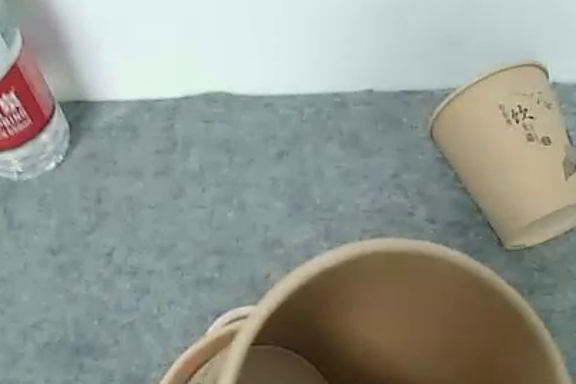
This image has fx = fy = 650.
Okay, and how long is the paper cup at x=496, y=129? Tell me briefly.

99 mm, roughly.

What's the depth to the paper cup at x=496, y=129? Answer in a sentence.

The camera is 361 mm from the paper cup at x=496, y=129.

